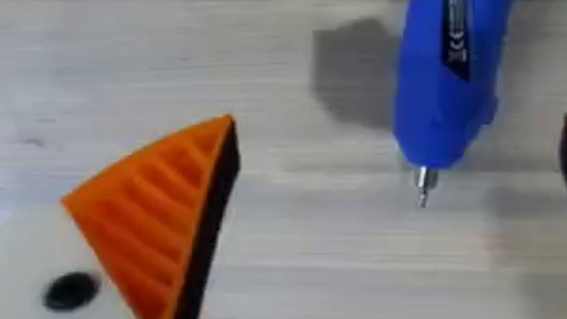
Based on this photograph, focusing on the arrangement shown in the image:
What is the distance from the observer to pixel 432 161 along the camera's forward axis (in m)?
0.316

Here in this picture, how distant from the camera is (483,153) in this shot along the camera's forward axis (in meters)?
0.347

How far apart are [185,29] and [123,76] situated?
4.3 centimetres

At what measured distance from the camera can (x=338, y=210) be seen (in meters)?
0.375

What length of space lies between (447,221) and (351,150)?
6.5cm

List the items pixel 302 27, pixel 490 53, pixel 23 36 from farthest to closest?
pixel 23 36 → pixel 302 27 → pixel 490 53

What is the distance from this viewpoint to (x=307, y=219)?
38.0cm

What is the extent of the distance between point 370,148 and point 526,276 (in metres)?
0.111

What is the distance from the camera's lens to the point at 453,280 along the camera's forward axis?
1.229 feet

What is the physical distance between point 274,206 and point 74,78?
0.124 meters

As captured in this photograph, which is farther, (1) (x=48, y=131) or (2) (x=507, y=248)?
(1) (x=48, y=131)

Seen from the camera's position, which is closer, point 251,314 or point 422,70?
point 422,70

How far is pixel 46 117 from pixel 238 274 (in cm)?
13.3

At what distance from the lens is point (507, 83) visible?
333 mm

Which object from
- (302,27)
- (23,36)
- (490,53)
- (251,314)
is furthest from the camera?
(251,314)

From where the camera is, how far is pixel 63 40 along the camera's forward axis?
0.374 metres

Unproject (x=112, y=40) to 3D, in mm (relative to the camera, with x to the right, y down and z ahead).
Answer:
(-87, -61, 368)

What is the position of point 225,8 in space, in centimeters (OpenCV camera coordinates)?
(-2.9, -7.6, 35.1)

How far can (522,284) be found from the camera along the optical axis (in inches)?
14.45

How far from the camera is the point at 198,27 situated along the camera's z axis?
357 millimetres

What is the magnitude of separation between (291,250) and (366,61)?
114 mm

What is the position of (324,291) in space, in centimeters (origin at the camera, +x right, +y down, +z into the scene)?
(2.4, 7.3, 39.2)

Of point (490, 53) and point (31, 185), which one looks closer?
point (490, 53)
